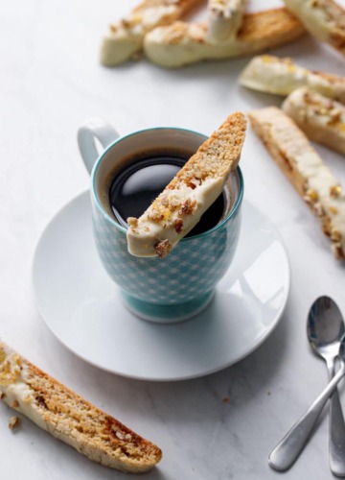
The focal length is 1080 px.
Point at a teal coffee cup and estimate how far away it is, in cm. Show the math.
Pixel: (187, 257)
Endpoints: (103, 121), (195, 315)
Apparent size = √((195 - 103)² + (315 - 121)²) = 215 px
Actual size ≈ 11.3 cm
Distance from the camera = focal length × actual size / apparent size = 1080 × 11.3 / 215 = 56.8 cm
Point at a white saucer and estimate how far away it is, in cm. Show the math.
Pixel: (142, 340)
Endpoints: (34, 294), (282, 311)
Apparent size = √((282 - 34)² + (311 - 294)²) = 249 px
Actual size ≈ 13.7 cm
Distance from the camera = focal length × actual size / apparent size = 1080 × 13.7 / 249 = 59.4 cm
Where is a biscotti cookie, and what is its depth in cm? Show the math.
Pixel: (201, 49)
Endpoints: (146, 51), (301, 26)
Apparent size = √((301 - 146)² + (51 - 26)²) = 157 px
Actual size ≈ 11.1 cm
Distance from the camera = focal length × actual size / apparent size = 1080 × 11.1 / 157 = 76.4 cm
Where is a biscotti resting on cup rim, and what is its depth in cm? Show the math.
Pixel: (188, 191)
Endpoints: (138, 254), (245, 120)
Apparent size = √((245 - 138)² + (254 - 120)²) = 171 px
Actual size ≈ 8.5 cm
Distance from the camera = focal length × actual size / apparent size = 1080 × 8.5 / 171 = 53.7 cm
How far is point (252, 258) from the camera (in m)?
0.627
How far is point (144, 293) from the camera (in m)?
0.572
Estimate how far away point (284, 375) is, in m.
0.603
